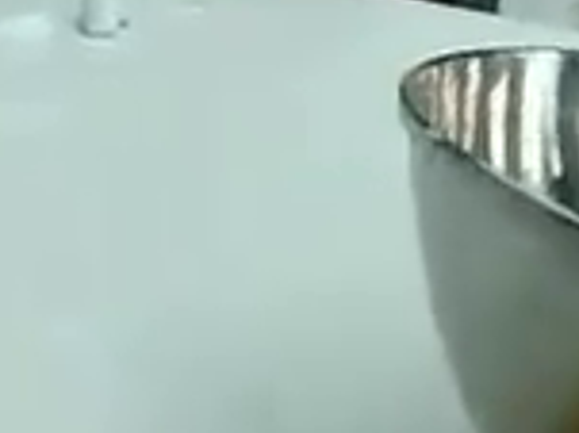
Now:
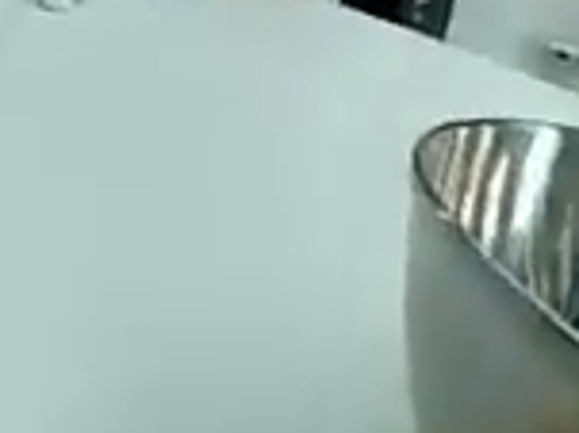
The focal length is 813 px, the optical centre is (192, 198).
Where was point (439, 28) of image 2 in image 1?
[490, 3]
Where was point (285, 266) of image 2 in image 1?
[339, 242]
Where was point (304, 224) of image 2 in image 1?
[357, 201]
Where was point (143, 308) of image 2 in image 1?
[199, 296]
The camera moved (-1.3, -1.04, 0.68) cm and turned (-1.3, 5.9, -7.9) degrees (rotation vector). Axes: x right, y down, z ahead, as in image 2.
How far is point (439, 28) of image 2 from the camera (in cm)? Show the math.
In image 1: (490, 3)
Lens distortion: too large to triangulate
Estimated depth ≈ 265.2 cm
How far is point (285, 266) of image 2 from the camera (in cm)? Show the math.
In image 1: (339, 242)
Lens distortion: small
With the camera's turn undone = (339, 242) rotated by (1.3, -5.9, 7.9) degrees = (248, 237)
Disparity in x = 248 - 285 = -37 px
Pixels from centre = 248 - 192 = 56 px
Depth = (focal length × move right - pixels from centre × move ahead) / disparity = (813 × (-1.3) - 56 × 0.68) / (-37) = (-1056.9 - 38.08) / (-37) = -1094.98 / (-37) = 29.6 cm
